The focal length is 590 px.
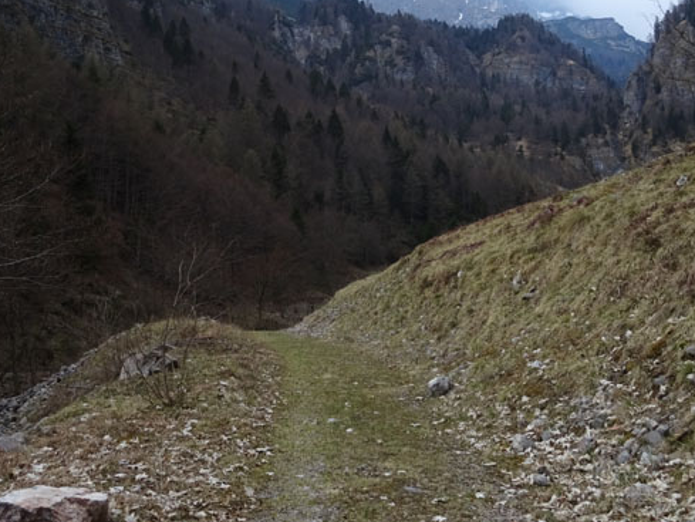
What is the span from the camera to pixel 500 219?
33766 millimetres

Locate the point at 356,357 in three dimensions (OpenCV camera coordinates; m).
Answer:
(0.40, 4.28, 26.00)

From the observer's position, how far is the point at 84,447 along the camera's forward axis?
1180 cm

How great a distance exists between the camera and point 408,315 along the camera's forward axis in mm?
29899

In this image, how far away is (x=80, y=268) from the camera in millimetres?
55979

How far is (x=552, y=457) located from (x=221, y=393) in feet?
31.6

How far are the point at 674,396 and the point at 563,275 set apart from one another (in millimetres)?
9152

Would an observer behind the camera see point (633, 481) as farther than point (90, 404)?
No

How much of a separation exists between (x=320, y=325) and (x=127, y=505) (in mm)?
34845

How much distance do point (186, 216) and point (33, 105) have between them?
874 inches

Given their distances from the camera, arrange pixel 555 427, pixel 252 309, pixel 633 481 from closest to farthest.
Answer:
pixel 633 481 → pixel 555 427 → pixel 252 309

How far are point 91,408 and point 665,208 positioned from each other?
17341mm

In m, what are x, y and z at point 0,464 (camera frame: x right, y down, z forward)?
(-6.17, 3.62, 10.73)

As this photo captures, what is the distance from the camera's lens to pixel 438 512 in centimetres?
901

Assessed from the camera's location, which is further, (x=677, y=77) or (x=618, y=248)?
(x=677, y=77)

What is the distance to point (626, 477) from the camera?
901 centimetres

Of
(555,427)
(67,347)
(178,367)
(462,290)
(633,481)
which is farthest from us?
(67,347)

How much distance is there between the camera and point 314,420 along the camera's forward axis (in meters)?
15.1

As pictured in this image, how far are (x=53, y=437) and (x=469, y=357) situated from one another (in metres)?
12.1

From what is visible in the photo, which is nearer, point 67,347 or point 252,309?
point 67,347

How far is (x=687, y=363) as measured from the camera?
10.7 meters

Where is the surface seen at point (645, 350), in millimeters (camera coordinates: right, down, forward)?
(6246, 1874, 12067)

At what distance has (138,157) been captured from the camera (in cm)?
7881
